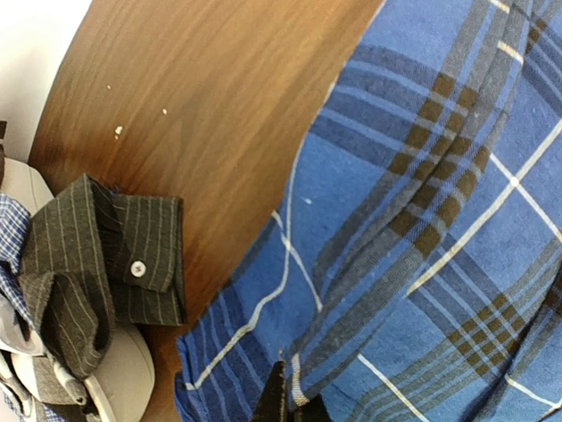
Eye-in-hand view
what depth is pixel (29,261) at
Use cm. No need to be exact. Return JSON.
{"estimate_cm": 15}
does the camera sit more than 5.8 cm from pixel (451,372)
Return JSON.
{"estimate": true}
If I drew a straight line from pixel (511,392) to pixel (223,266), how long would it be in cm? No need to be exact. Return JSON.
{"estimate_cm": 17}
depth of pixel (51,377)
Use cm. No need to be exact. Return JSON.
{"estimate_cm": 14}
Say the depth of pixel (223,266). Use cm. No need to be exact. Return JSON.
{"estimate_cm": 19}
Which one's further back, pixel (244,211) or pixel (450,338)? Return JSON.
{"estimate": "pixel (244,211)"}
